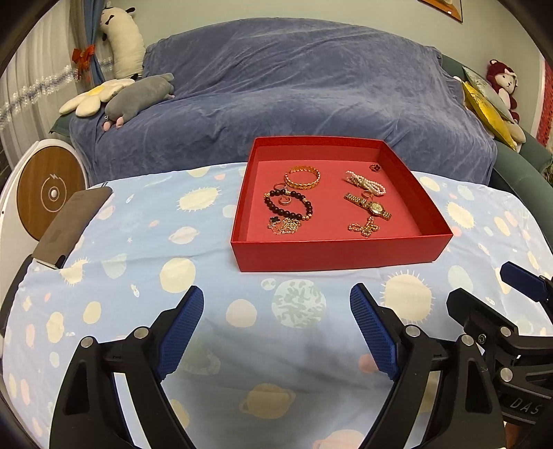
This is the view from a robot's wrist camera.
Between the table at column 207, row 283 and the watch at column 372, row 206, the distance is 23.1 cm.
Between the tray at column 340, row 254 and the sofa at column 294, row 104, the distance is 69.6 cm.
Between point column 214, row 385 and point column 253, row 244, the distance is 13.2 cm.
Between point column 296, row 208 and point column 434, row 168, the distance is 80.7 cm.
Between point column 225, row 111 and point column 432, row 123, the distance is 86.6 cm.
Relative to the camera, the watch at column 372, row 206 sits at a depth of 27.5 cm.
